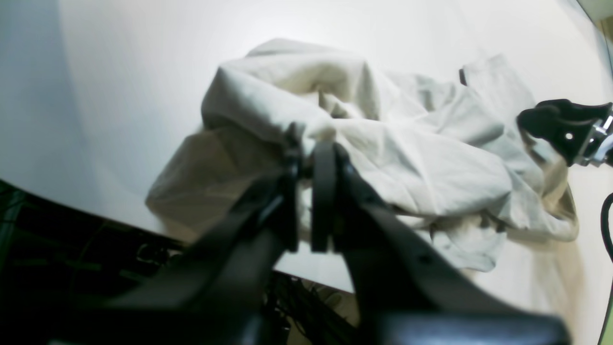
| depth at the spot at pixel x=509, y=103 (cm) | 38.4 |
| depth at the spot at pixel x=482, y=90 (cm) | 36.7 |
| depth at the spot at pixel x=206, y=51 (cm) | 23.7 |
